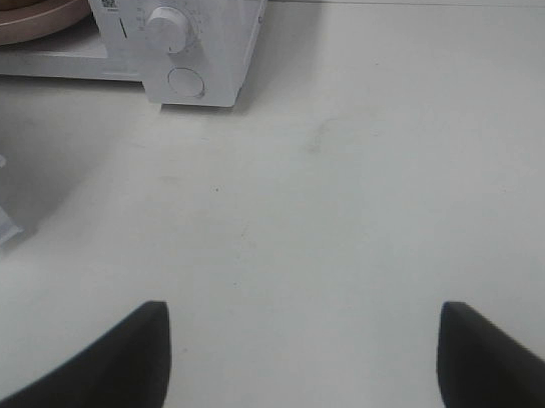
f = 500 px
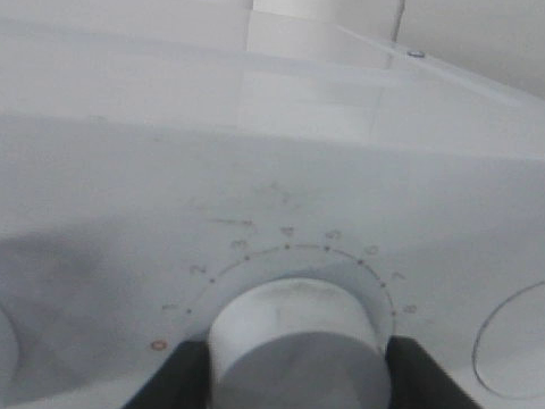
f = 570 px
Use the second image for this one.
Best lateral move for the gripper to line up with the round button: right.
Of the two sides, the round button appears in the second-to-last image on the left.
